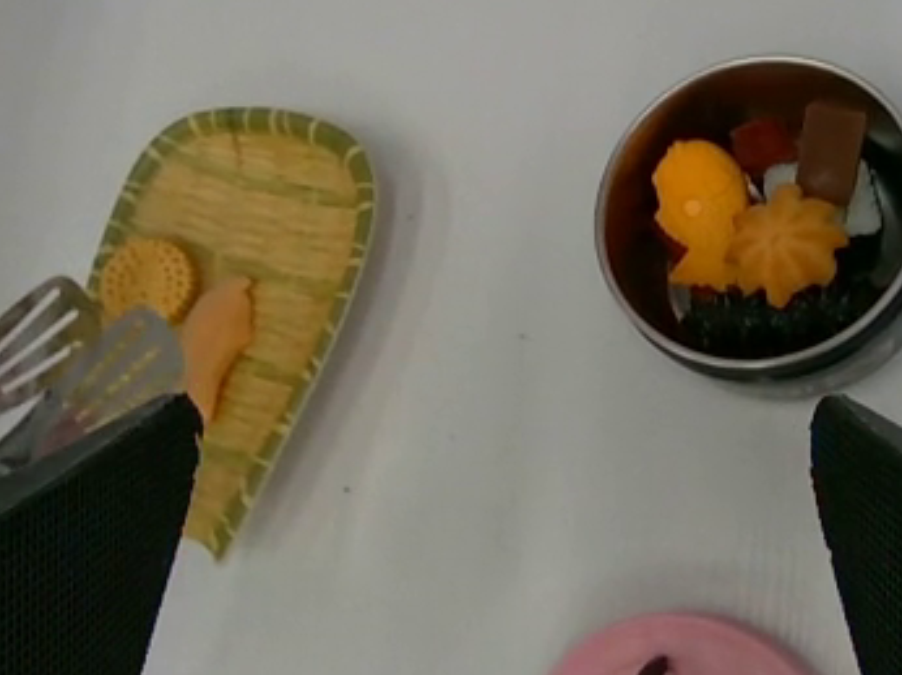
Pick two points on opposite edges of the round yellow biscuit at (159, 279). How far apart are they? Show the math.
Real span ≈ 5.0 cm
Edge pixels: (100, 277), (196, 281)
Apparent span = sqrt((196 - 100)^2 + (281 - 277)^2) = 96 px
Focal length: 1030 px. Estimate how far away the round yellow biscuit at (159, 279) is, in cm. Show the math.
Distance from the camera = focal length * real span / apparent span = 1030 * 5.0 / 96 = 53.6 cm
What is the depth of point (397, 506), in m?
0.453
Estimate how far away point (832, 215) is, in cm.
35.9
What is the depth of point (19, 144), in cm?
64.7
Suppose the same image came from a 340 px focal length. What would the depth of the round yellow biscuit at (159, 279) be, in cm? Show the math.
Distance from the camera = focal length * real span / apparent span = 340 * 5.0 / 96 = 17.7 cm
